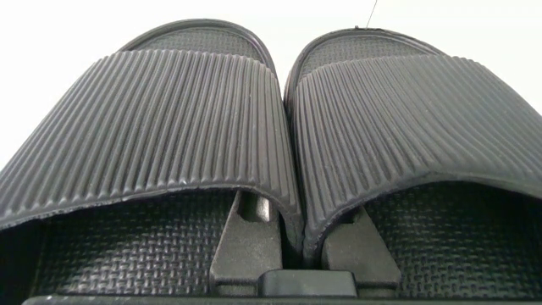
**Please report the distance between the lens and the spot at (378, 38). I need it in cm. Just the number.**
13.6

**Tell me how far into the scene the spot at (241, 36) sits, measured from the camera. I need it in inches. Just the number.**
5.3

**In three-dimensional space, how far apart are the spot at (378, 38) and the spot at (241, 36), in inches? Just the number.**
2.7

